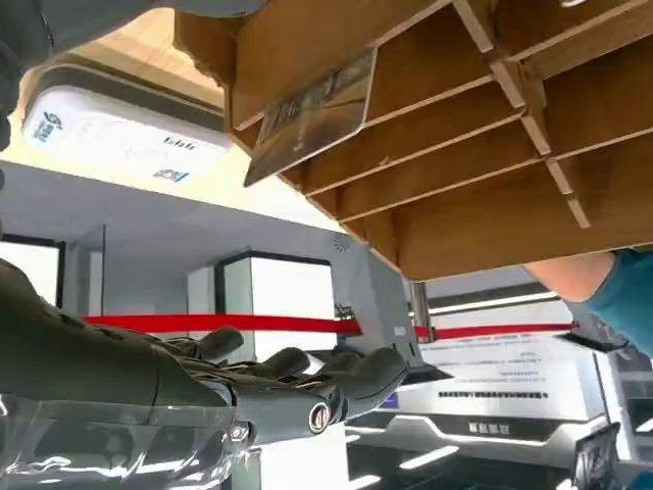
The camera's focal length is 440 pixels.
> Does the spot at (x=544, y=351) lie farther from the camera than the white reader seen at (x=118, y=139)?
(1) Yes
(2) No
1
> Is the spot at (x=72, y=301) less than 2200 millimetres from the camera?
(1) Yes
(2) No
2
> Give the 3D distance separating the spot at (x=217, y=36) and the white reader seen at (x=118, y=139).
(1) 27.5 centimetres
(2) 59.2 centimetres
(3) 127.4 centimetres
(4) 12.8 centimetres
4
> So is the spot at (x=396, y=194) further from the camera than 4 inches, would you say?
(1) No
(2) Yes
2
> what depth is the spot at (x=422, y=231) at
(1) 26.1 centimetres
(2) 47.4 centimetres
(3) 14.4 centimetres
1
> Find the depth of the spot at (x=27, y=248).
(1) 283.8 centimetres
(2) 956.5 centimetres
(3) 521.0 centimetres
1
